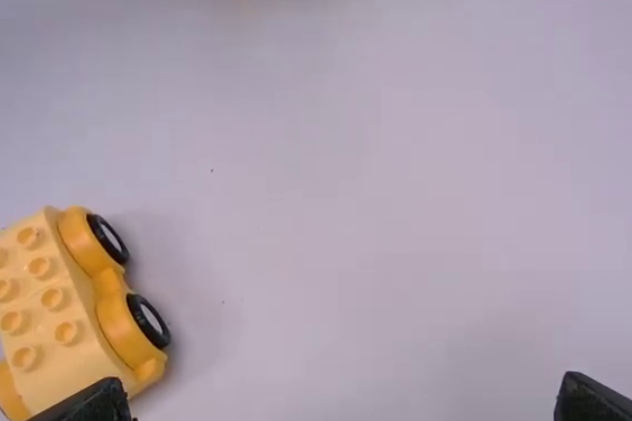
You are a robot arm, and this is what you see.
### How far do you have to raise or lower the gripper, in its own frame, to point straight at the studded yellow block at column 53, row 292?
down: 2.0 centimeters

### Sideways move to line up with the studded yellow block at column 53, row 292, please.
left: 11.3 centimeters

